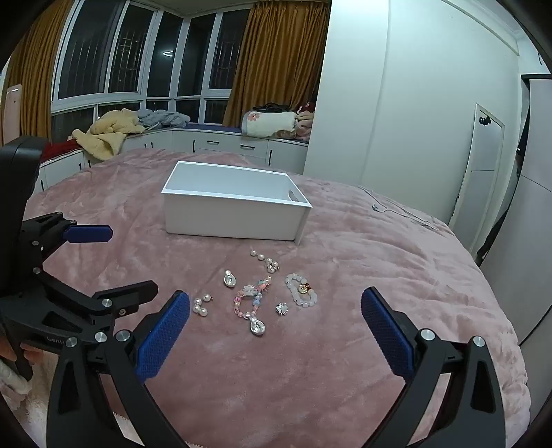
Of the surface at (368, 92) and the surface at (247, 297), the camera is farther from the surface at (368, 92).
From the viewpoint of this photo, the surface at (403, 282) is 378 mm away.
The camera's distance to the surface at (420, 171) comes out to 1185 mm.
